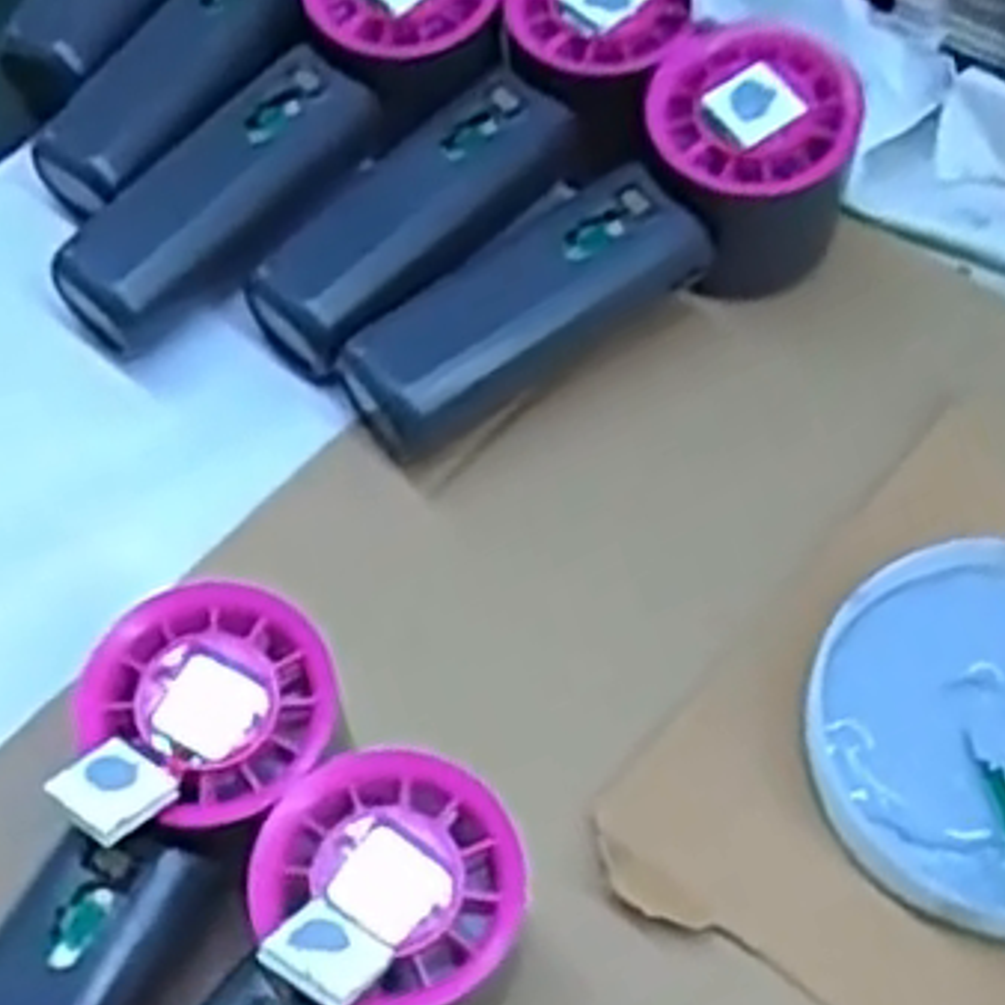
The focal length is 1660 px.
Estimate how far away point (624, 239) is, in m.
0.427
